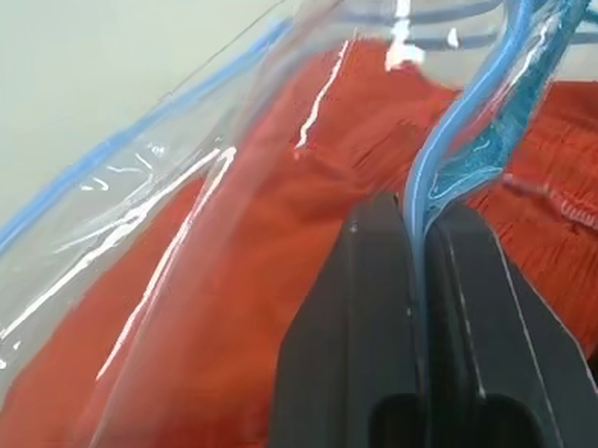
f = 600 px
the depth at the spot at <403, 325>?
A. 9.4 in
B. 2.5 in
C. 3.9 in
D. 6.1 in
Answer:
B
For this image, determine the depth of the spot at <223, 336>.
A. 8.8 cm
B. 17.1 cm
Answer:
B
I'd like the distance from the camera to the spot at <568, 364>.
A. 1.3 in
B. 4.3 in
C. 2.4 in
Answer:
C
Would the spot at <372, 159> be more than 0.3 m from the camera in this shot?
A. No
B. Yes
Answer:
A
